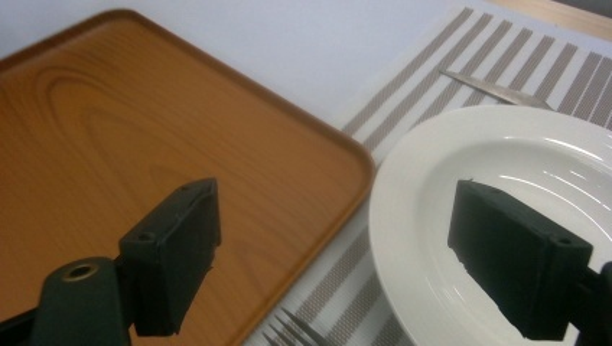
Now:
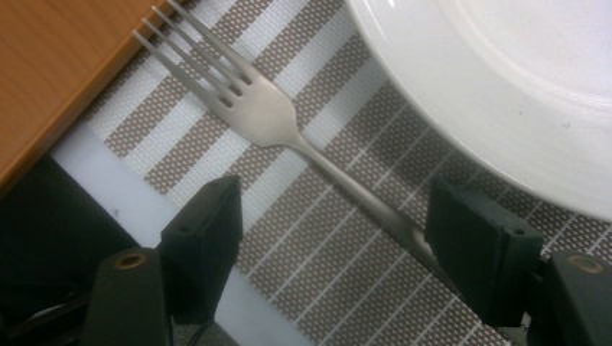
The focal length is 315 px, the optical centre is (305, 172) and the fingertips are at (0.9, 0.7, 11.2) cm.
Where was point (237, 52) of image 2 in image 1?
[315, 330]
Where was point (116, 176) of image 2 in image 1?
out of view
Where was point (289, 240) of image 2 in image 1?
out of view
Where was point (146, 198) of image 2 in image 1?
out of view
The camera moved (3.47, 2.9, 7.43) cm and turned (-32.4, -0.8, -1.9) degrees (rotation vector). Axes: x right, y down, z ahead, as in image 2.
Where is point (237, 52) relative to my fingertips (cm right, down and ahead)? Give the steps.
Match in image 1: (315, 330)
Lens distortion: small
Without the rotation = (315, 330) rotated by (32.4, 0.8, 1.9) degrees = (316, 141)
Parallax in y = 141 - 52 = 89 px
Pixels from centre = 141 - 172 = -31 px
Depth = (focal length × move down - pixels from centre × move ahead) / parallax = (315 × 2.9 - (-31) × 7.43) / 89 = (913.5 - (-230.33)) / 89 = 1143.83 / 89 = 12.9 cm
Right of the camera = (x - centre x) × depth / focal length = (237 - 305) × 12.9 / 315 = -2.8 cm
Down from the camera = (y - centre y) × depth / focal length = (52 - 172) × 12.9 / 315 = -4.9 cm
From the fingertips = (right, down, depth) - fingertips = (-2.8, -4.9, 12.9) - (0.9, 0.7, 11.2) = (-3.7, -5.6, 1.7) cm
Between the fingers? no
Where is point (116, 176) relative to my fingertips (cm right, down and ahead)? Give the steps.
Match in image 1: out of view, so can't triangulate
Estimated depth ≈ 12.9 cm
Right of the camera = (x - centre x) × depth / focal length = (116 - 305) × 12.9 / 315 = -7.7 cm
Down from the camera = (y - centre y) × depth / focal length = (176 - 172) × 12.9 / 315 = 0.2 cm
From the fingertips = (right, down, depth) - fingertips = (-7.7, 0.2, 12.9) - (0.9, 0.7, 11.2) = (-8.6, -0.5, 1.7) cm
Between the fingers? no
